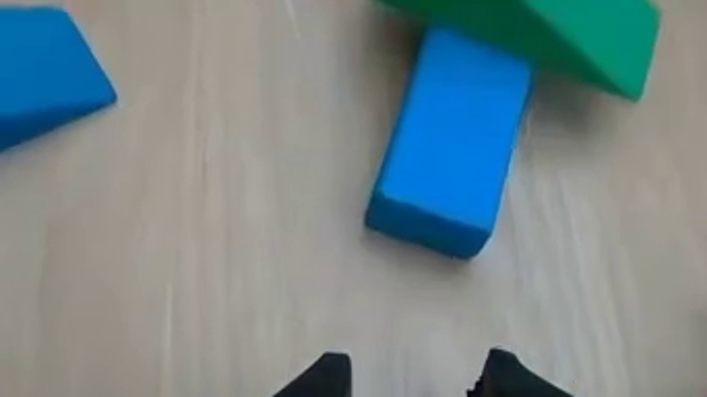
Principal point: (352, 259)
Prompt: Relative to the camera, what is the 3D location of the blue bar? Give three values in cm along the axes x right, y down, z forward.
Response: (2.0, -2.4, 13.5)

